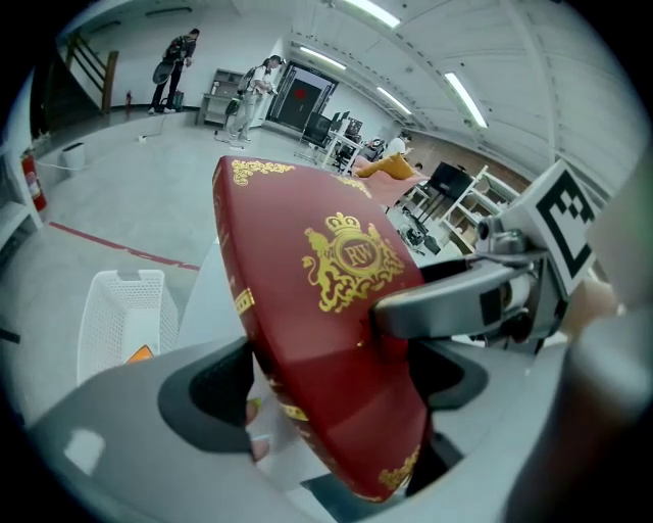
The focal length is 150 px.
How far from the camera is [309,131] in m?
2.44

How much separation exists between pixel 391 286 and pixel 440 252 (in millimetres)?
2981

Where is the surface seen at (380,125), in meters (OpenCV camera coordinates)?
(1.774, -4.969, 4.395)

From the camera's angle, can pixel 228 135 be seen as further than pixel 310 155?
No

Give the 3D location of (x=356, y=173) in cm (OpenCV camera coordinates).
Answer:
(27.1, -95.0, 152.1)

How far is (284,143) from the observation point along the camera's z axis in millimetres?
3154

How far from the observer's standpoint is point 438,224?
9.884 feet

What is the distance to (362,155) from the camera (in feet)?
9.94

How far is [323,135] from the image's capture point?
259.7 cm

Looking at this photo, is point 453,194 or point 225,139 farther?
point 453,194

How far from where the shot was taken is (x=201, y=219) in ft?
2.31

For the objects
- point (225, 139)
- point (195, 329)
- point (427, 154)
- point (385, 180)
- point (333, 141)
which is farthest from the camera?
point (427, 154)

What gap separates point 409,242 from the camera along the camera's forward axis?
2038 mm

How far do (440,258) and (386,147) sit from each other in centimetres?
274.2

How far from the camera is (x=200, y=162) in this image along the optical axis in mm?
1055

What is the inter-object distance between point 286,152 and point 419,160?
13.242 feet

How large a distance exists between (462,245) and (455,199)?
1010 millimetres
